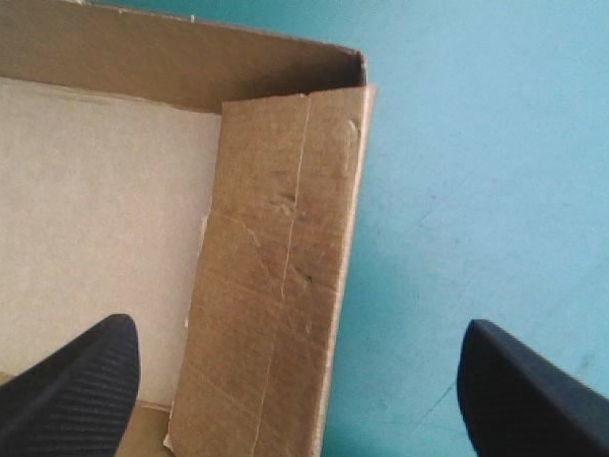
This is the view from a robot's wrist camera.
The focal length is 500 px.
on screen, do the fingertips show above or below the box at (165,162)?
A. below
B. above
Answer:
A
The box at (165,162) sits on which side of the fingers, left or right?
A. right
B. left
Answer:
B
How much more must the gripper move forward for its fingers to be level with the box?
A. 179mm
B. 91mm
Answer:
A
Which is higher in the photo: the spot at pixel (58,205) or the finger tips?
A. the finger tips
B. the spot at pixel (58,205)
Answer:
B
